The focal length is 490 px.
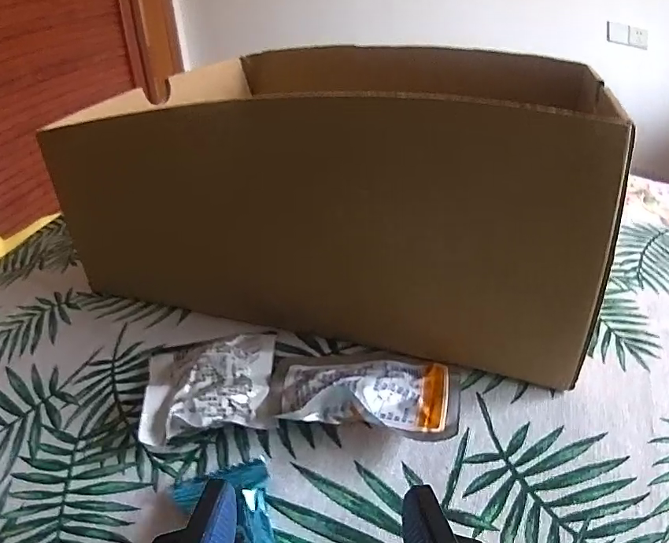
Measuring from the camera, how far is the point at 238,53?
209.2cm

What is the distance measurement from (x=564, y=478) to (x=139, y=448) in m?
0.18

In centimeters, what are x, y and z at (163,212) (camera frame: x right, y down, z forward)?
(-8.7, -3.2, 23.8)

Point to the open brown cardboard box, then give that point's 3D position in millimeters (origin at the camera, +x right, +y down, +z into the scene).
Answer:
(347, 224), at (5, -19, 199)

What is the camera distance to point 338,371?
0.675ft

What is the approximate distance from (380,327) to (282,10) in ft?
6.88

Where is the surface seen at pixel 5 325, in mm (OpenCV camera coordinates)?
(-236, 28, 291)

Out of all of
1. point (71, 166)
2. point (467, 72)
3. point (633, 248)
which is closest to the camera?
point (71, 166)

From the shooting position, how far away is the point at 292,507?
16.0 cm

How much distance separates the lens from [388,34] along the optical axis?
1857 millimetres

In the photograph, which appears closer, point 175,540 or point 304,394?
point 175,540

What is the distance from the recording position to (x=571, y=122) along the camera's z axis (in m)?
0.14

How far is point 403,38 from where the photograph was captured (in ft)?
6.06

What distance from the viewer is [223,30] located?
2.05 m

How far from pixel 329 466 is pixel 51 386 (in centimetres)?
16.4

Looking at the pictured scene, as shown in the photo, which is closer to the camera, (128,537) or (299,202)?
(128,537)

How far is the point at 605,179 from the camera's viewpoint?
0.475ft

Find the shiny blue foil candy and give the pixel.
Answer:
(253,539)

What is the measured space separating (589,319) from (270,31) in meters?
2.17
